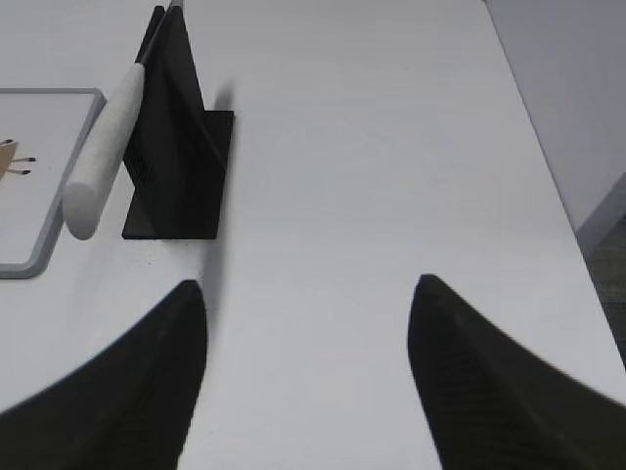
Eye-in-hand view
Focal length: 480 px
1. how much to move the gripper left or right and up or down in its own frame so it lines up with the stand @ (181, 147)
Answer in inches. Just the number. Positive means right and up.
[-3.9, -1.5]
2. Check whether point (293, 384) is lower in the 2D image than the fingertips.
yes
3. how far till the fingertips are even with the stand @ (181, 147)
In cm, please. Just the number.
28.5
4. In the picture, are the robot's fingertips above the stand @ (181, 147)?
no
